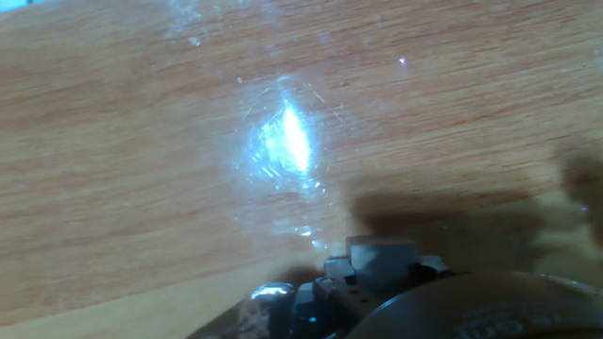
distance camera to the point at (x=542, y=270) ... 0.22 meters.
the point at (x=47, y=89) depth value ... 0.24 meters.
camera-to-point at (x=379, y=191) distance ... 0.23 meters.
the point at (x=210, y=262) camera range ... 0.23 meters.
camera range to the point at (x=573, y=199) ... 0.22 meters.
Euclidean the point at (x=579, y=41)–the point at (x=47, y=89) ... 0.28 meters.
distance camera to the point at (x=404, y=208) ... 0.23 meters.
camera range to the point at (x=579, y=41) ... 0.22 meters.
